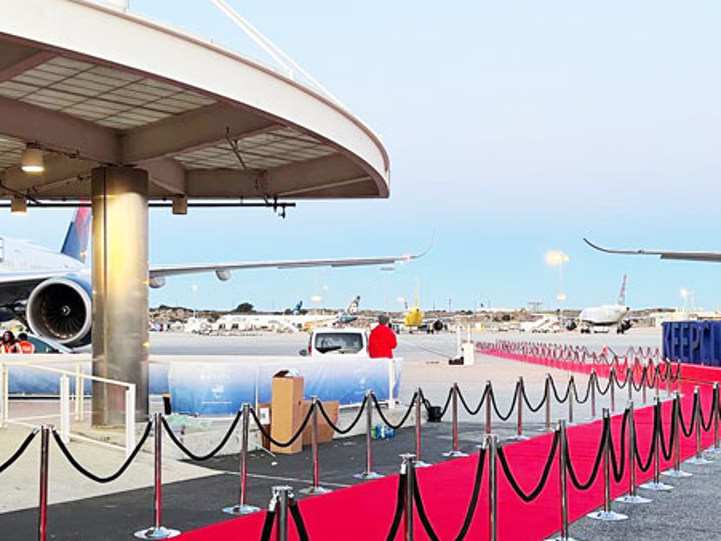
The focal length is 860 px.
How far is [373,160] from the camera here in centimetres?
1249

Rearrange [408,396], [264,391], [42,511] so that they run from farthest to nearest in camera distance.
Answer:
[408,396] → [264,391] → [42,511]

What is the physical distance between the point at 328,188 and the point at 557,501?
6.86 metres

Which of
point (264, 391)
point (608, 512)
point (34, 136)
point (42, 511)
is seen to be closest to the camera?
point (42, 511)

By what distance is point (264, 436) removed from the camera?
11581mm

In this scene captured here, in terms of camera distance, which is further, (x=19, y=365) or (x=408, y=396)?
(x=408, y=396)

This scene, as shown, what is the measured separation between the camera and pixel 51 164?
13786mm

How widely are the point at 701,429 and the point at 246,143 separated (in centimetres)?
891

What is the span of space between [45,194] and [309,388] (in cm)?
611

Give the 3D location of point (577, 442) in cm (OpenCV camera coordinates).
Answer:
(333, 265, 1330)

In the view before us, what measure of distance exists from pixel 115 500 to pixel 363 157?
565 cm

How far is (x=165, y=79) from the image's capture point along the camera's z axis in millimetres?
8411

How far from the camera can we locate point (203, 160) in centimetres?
1399

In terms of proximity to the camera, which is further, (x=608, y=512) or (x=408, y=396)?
(x=408, y=396)

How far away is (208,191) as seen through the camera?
14960 mm

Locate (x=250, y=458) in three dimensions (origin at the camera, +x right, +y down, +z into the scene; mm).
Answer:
(-1598, 2719, 12175)

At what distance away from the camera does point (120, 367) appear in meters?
12.7

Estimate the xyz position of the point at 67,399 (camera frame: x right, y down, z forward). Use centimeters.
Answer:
(-427, 188, 1215)

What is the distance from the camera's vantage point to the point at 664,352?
31.1 m

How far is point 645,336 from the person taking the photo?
79764 millimetres

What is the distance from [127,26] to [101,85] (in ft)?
6.70

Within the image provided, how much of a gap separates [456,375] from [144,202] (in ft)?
61.4

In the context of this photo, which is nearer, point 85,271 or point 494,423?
point 494,423
